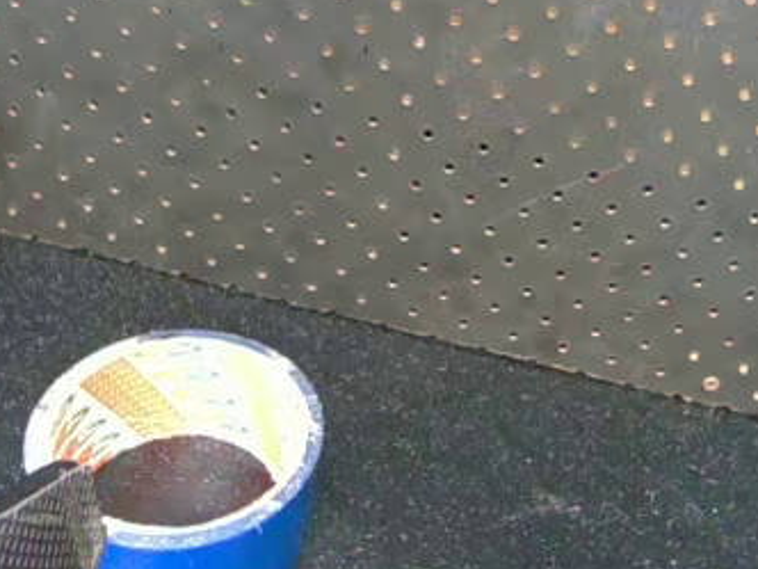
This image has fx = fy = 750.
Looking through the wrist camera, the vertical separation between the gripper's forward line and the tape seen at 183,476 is 13.4 cm down.
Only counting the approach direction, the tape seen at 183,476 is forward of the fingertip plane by 12.8 cm.
